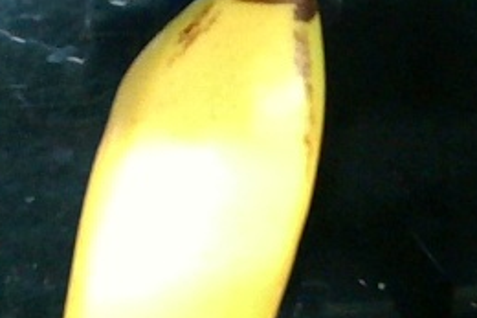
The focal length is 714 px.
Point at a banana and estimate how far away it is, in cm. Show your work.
Location: (197, 237)
Endpoints: (76, 248), (289, 279)
Size in the image = sqrt((289 - 76)^2 + (279 - 248)^2) = 215 px
Real size ≈ 3.3 cm
Depth = focal length * real size / size in the image = 714 * 3.3 / 215 = 11.0 cm
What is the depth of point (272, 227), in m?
0.110
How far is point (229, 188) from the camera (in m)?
0.105
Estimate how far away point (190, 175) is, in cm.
10.3
